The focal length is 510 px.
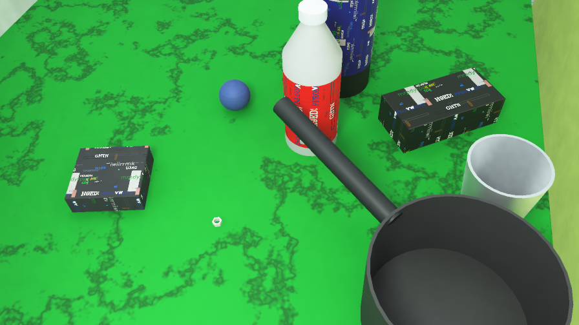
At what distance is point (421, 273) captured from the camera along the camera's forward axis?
1.772 feet

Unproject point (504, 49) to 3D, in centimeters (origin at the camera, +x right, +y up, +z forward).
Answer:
(32.9, 17.2, 78.7)

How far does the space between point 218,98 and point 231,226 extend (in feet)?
0.719

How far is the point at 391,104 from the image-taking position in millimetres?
650

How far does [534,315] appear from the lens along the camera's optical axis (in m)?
0.487

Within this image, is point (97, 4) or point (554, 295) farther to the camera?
point (97, 4)

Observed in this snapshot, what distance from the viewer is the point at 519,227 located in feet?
1.576

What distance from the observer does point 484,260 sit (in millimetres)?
541

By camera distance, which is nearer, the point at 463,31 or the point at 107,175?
the point at 107,175

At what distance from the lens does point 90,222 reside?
59.7 centimetres

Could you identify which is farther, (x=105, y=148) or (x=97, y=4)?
(x=97, y=4)

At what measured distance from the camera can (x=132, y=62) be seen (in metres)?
0.788

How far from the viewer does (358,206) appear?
0.603 meters

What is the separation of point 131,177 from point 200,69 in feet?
0.773

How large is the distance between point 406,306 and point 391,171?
0.180 m

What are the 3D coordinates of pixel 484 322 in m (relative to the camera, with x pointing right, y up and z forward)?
(0.191, -0.157, 0.504)

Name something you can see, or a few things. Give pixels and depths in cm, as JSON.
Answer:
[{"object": "ball", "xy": [234, 95], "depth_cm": 68.1}, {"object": "box", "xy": [439, 109], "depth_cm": 64.2}, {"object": "bottle", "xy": [313, 73], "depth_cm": 55.2}, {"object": "cup", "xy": [507, 172], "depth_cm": 55.4}]

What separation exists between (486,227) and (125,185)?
0.396m
